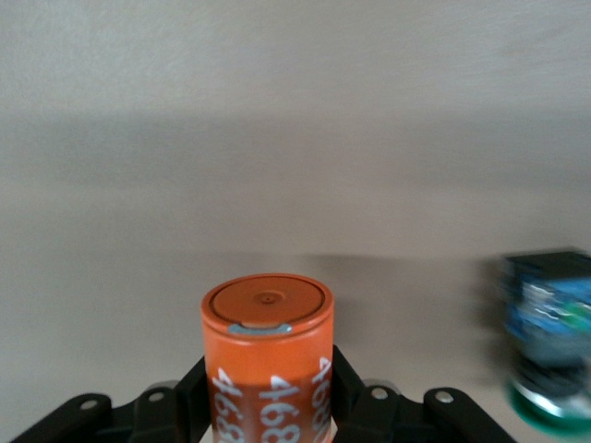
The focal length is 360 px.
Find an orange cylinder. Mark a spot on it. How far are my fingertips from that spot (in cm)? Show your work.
Where the fingertips would meet: pixel (275, 360), depth ≈ 16.4 cm
Orange cylinder: pixel (268, 322), depth ≈ 10.1 cm
Forward = object depth − fingertip depth = 10.1 − 16.4 = -6.3 cm
Right of the fingertips ≈ 0.2 cm
Down from the fingertips ≈ -3.5 cm
Distance = √(forward² + right² + down²) = √((-6.3)² + 0.2² + (-3.5)²) = 7.2 cm
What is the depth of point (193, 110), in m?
0.153
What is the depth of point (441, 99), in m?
0.142
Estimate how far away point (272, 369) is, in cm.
9.9
